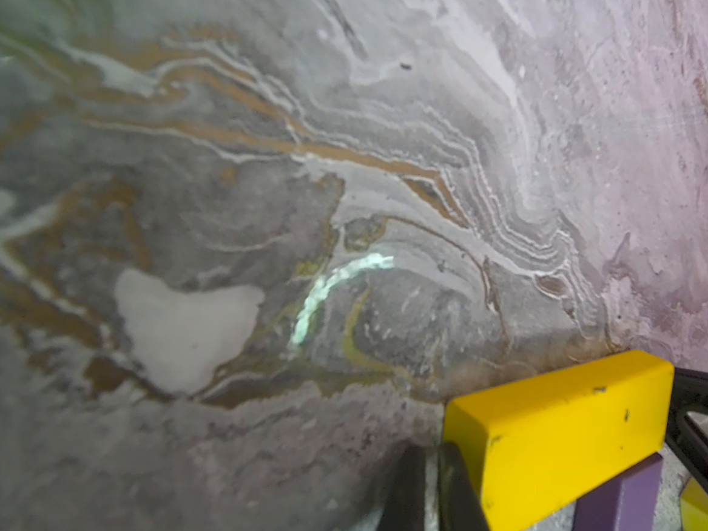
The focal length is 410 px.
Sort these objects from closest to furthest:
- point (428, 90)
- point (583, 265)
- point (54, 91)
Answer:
point (54, 91) < point (428, 90) < point (583, 265)

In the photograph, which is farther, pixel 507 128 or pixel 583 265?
pixel 583 265

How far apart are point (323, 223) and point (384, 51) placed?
3.4 cm

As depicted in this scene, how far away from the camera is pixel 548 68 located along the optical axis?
0.097 m

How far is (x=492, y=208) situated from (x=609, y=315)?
6.9 centimetres

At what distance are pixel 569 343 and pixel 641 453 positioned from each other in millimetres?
43

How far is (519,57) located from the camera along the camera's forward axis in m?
0.092

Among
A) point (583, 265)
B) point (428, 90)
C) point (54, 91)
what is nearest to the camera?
point (54, 91)

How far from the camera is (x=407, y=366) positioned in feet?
0.309

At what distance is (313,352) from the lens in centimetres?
8.4

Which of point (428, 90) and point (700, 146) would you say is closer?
point (428, 90)

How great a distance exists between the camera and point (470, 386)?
0.342 feet

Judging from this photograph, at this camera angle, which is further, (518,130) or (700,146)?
(700,146)

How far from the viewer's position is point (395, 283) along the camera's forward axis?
0.089 metres

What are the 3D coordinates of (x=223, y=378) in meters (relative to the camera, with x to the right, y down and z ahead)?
(-0.021, 0.018, 0.077)

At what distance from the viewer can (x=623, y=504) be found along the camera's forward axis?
123 millimetres

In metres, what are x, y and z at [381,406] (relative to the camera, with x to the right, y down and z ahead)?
(0.007, 0.029, 0.093)

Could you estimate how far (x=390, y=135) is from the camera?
0.082 m

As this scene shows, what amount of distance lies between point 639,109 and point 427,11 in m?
0.088

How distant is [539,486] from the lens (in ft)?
0.324

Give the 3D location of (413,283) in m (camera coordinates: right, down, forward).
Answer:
(0.014, 0.004, 0.091)

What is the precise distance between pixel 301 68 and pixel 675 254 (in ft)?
0.520

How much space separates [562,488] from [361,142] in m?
0.098
